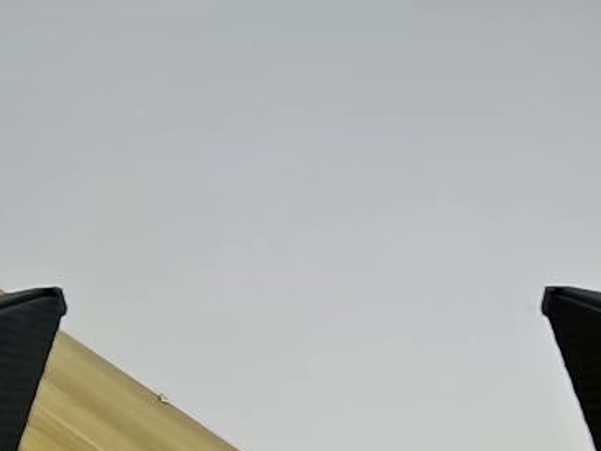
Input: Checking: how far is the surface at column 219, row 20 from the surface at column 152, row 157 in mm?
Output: 248 mm
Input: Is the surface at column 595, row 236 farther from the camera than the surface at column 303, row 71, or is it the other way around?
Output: The surface at column 303, row 71
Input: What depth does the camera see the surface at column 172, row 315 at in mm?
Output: 792 mm
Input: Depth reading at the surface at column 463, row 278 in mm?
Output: 715 mm
